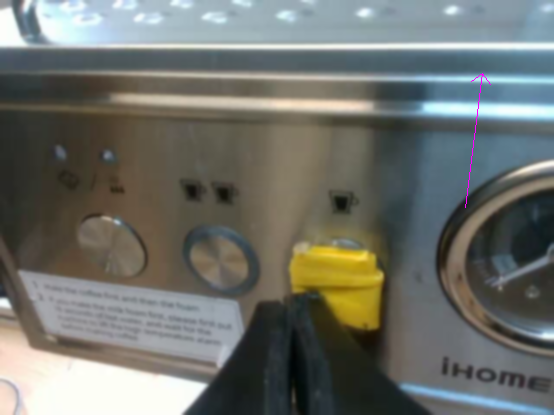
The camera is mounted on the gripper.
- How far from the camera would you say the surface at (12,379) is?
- About 18.7 inches.
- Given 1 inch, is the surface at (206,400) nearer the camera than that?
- No.
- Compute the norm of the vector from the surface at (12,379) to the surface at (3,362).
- About 1.0 inches.
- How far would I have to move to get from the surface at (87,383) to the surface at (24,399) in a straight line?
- About 2.1 inches.
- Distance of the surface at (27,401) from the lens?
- About 17.9 inches.
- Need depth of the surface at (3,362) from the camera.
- About 19.4 inches.
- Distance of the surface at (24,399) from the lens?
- About 18.0 inches.
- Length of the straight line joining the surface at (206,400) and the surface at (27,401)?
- About 17.9 inches.
